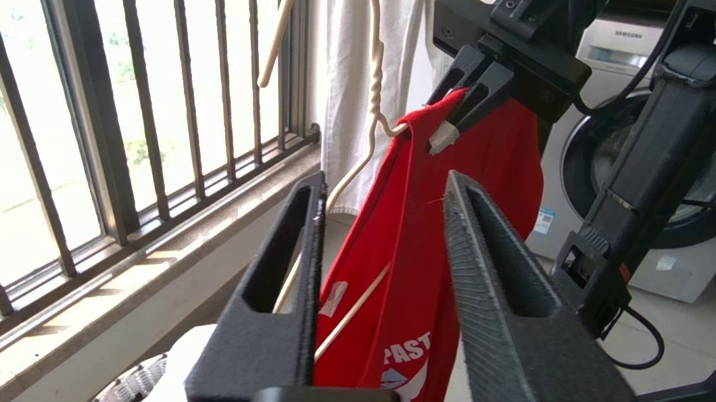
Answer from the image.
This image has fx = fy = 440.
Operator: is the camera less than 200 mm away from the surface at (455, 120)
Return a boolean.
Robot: false
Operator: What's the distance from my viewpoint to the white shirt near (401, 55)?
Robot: 856 mm
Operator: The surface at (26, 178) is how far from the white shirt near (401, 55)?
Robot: 746 mm
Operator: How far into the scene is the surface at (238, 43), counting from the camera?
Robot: 1190 mm
